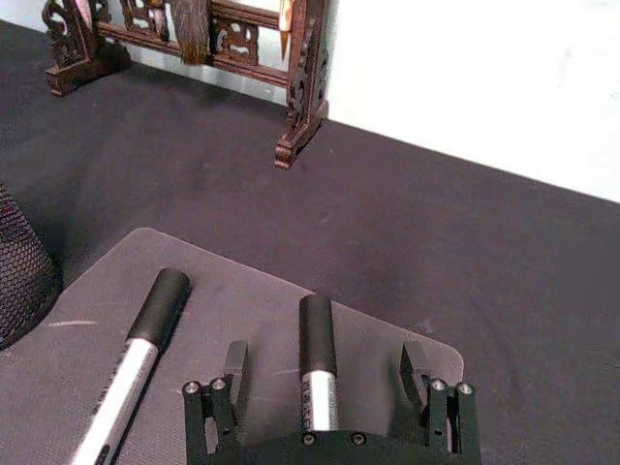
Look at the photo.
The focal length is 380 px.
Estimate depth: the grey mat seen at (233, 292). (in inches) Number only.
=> 9.3
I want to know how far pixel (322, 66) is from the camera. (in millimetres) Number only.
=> 336
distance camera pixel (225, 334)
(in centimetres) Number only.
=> 21.6
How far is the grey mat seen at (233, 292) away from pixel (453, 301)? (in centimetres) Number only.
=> 14.1
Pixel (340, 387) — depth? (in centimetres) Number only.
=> 20.0
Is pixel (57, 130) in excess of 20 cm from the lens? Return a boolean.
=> true
